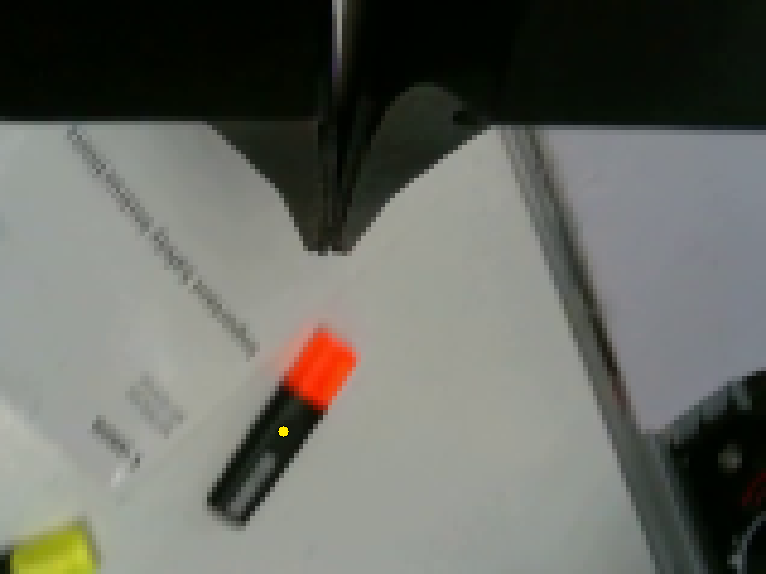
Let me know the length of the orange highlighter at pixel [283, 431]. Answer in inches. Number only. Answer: 4.2
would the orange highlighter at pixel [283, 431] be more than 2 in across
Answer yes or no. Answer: No.
